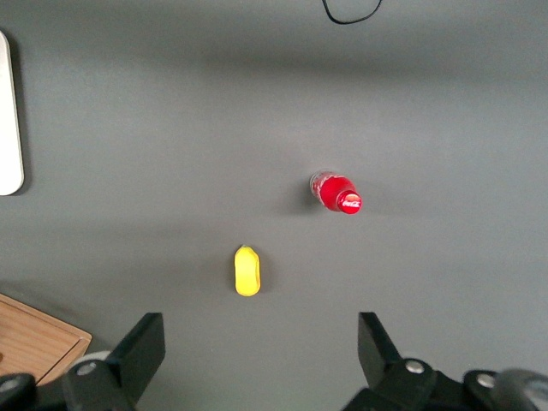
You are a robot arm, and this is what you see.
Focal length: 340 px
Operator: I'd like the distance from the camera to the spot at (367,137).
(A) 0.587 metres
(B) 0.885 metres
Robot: (A) 0.587 metres
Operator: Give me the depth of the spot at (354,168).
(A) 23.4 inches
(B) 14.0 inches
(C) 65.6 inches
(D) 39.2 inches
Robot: (A) 23.4 inches
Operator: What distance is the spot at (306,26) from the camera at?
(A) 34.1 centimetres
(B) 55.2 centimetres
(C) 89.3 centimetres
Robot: (B) 55.2 centimetres
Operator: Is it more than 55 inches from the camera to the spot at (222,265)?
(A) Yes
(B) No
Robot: (B) No
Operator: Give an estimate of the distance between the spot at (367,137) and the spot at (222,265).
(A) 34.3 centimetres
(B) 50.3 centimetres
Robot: (A) 34.3 centimetres
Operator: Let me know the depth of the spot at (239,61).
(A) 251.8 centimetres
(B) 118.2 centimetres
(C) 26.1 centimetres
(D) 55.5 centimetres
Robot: (D) 55.5 centimetres
